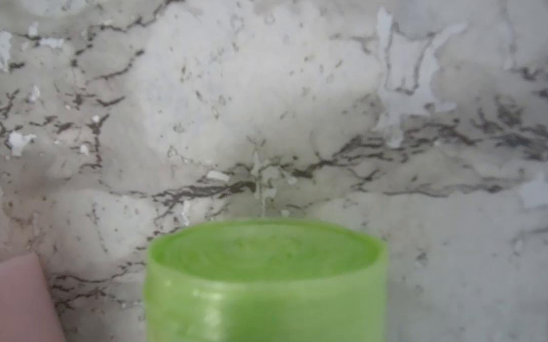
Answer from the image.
How far is point x=49, y=311 from where the picture was taken? Round it.
Answer:
About 10 centimeters from the camera.
Find the distance between point x=399, y=284 and the camera. Round it.
Answer:
Looks like 9 centimeters.
depth from camera for point x=22, y=159
Round it.
Answer:
10 centimeters from the camera.
